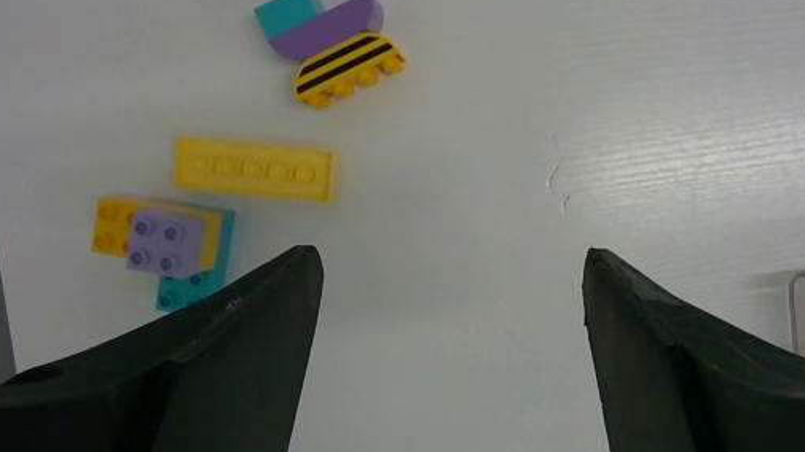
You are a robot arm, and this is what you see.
The lilac brick at 166,244 lies ahead of the gripper tips, along the gripper axis, by 100 mm.
Horizontally, the lilac brick at 166,244 is offset from the gripper to the left.
Moving straight along its axis, the tool tip reaches the level of the teal brick at 297,7 after 212 mm.
For alignment with the teal brick at 297,7, the direction of travel is left.
